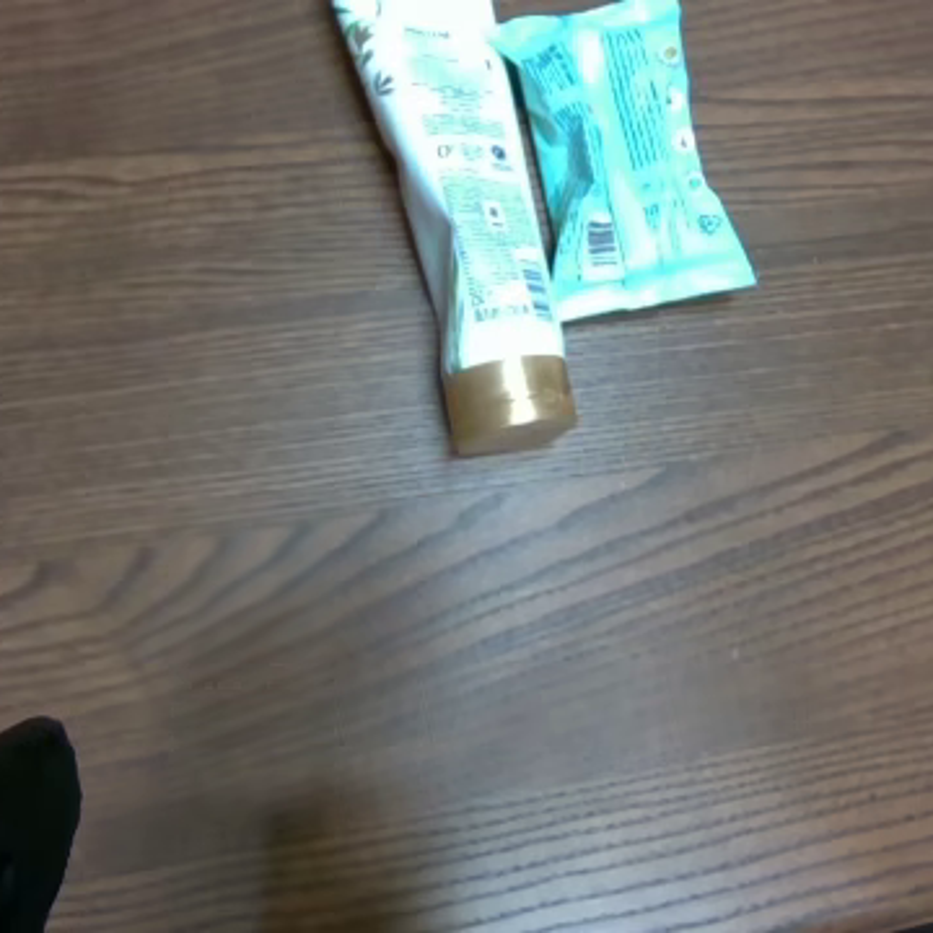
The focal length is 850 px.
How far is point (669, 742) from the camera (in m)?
0.345
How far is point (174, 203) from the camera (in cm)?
34.6
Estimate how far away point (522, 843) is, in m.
0.334
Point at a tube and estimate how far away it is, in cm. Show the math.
Pixel: (457, 151)
Edges: (413, 229), (533, 197)
Size in pixels = sqrt((533 - 413)**2 + (229 - 197)**2) = 124 px
Actual size ~ 4.9 cm
Distance = focal length * actual size / size in pixels = 850 * 4.9 / 124 = 33.6 cm
